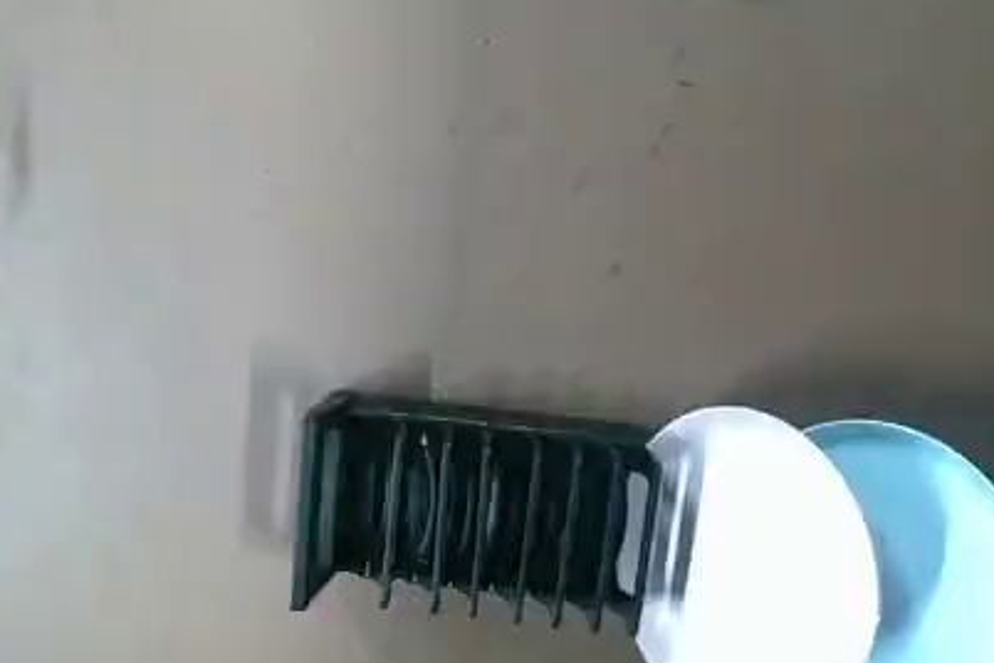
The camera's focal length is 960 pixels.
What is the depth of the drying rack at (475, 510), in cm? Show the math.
True size ≈ 21.6 cm
Edge pixels: (296, 497), (654, 523)
Size in pixels = sqrt((654 - 296)^2 + (523 - 497)^2) = 359 px
Distance = focal length * true size / size in pixels = 960 * 21.6 / 359 = 57.8 cm
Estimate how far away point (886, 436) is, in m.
0.552
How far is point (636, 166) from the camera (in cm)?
58.7
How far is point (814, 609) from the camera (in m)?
0.523
